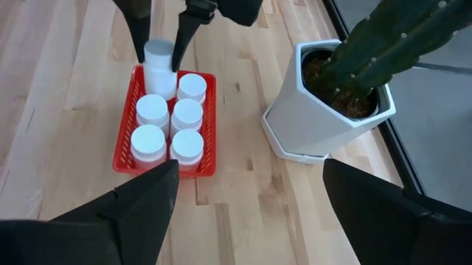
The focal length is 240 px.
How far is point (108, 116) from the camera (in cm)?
34.0
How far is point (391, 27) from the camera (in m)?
0.202
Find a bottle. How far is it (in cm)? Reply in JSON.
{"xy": [186, 152], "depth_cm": 26.7}
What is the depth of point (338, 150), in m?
0.414
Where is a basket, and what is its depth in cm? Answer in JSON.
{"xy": [123, 161], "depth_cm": 26.4}
